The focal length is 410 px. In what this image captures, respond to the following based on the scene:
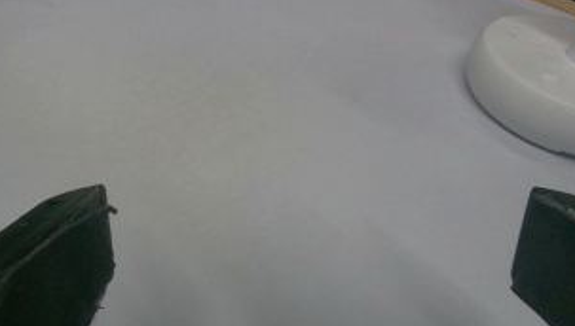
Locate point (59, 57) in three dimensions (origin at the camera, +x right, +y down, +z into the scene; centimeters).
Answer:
(-13.5, -6.2, 23.9)

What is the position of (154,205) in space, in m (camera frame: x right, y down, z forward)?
(-0.056, 0.018, 0.171)

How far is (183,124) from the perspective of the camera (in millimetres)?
210

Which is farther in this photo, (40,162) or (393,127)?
(393,127)

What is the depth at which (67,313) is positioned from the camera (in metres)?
0.067

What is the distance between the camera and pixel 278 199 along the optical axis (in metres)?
0.181

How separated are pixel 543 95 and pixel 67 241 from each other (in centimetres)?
22.6

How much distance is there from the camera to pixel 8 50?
24.0cm

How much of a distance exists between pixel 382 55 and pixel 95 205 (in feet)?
0.778

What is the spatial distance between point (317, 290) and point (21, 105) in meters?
0.176

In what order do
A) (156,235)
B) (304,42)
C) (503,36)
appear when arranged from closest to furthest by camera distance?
(156,235)
(503,36)
(304,42)

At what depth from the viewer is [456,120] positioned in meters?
0.236

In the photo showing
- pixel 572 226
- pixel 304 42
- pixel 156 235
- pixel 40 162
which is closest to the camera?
pixel 572 226

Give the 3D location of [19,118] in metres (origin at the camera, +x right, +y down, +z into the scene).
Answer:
(-0.133, -0.022, 0.199)

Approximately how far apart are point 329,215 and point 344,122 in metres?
0.065

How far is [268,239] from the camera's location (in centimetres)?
16.5

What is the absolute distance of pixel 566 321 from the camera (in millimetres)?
76

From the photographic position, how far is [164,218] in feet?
0.547

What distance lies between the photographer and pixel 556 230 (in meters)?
0.077

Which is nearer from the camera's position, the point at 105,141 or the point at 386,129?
the point at 105,141

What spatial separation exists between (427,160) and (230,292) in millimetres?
121

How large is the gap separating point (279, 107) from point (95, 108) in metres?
0.097
